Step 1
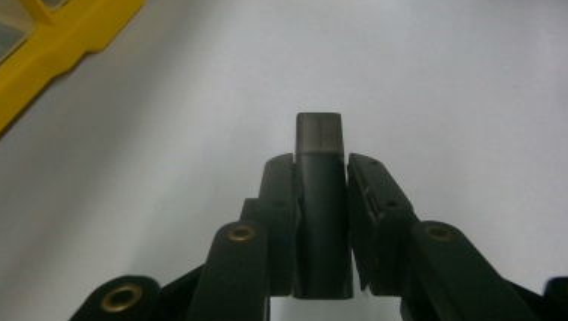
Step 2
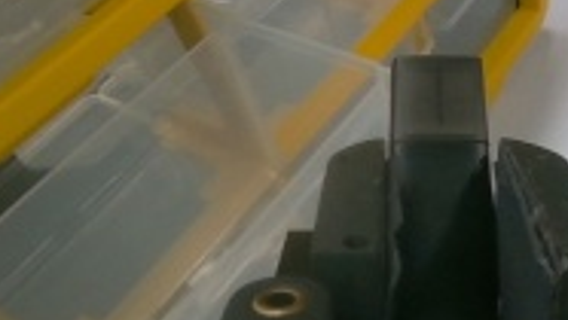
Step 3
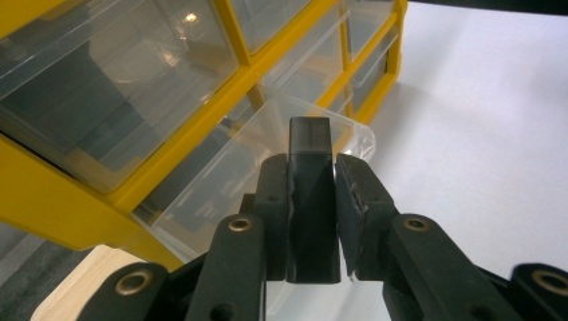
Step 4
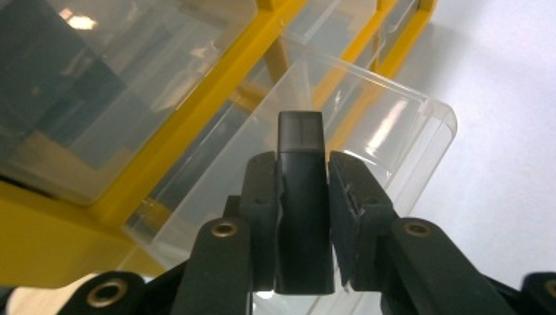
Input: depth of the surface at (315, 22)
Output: The z-distance from the camera to the surface at (315, 22) is 17.6 centimetres.
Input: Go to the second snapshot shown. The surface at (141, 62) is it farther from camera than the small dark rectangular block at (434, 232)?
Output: yes
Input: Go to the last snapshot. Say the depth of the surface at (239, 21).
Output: The camera is separated from the surface at (239, 21) by 14.1 centimetres.
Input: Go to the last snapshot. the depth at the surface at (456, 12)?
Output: The camera is separated from the surface at (456, 12) by 40.1 centimetres.
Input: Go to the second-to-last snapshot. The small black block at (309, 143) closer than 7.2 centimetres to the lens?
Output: no
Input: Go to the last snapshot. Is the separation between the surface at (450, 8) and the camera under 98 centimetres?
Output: yes
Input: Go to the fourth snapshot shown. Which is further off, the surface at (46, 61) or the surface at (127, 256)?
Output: Of the surface at (46, 61) and the surface at (127, 256), the one sitting further away is the surface at (127, 256).
